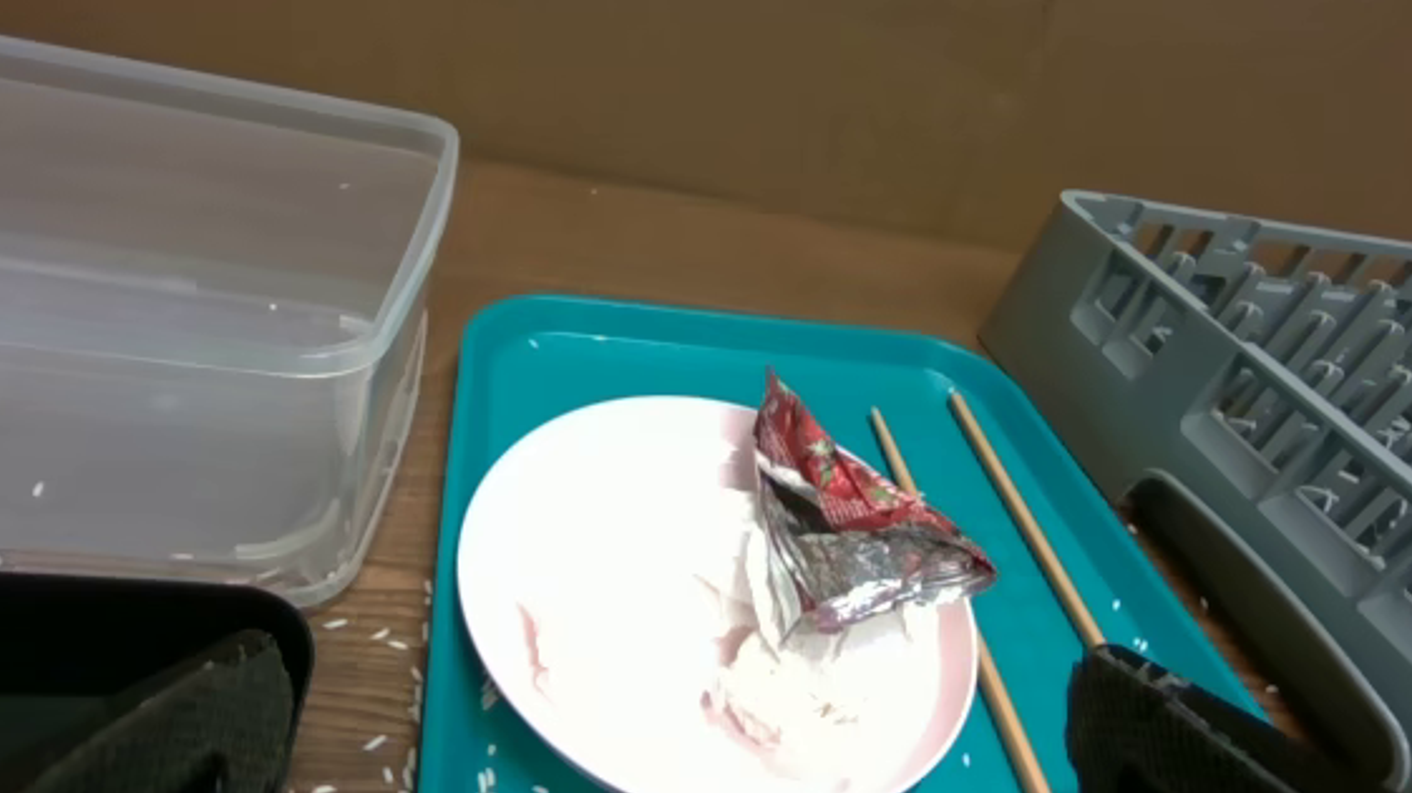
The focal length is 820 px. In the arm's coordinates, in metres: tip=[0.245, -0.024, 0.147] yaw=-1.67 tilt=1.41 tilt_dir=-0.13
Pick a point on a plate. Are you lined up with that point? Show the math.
Plate: at (605, 512)
Going straight down, the gripper lands: below the image
Gap right in the image ≈ 0.004 m
Gap up in the image ≈ 0.178 m
Image right, in the arm's axes = (cos(yaw), sin(yaw)) = (cos(-1.67), sin(-1.67)) = (-0.099, -0.995)
Image up, in the arm's axes = (-sin(yaw), cos(yaw)) = (0.995, -0.099)
Move = gap right × image right + gap up × image up = 0.004 × (-0.099, -0.995) + 0.178 × (0.995, -0.099) = (0.177, -0.022) m
Goal = tip + move = (0.245, -0.024) + (0.177, -0.022) = (0.422, -0.046) m
Distance to move = √(0.177² + (-0.022)²) = 0.178 m
Lined up (within 0.02 m)? 0.178 ≥ 0.02, so no
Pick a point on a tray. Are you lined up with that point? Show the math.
Tray: at (560, 351)
Going straight down, the gripper lands: below the image
Gap right in the image ≈ -0.028 m
Gap up in the image ≈ 0.288 m
Image right, in the arm's axes = (cos(yaw), sin(yaw)) = (cos(-1.67), sin(-1.67)) = (-0.099, -0.995)
Image up, in the arm's axes = (-sin(yaw), cos(yaw)) = (0.995, -0.099)
Move = gap right × image right + gap up × image up = -0.028 × (-0.099, -0.995) + 0.288 × (0.995, -0.099) = (0.289, -0.001) m
Goal = tip + move = (0.245, -0.024) + (0.289, -0.001) = (0.534, -0.025) m
Distance to move = √(0.289² + (-0.001)²) = 0.289 m
Lined up (within 0.02 m)? 0.289 ≥ 0.02, so no
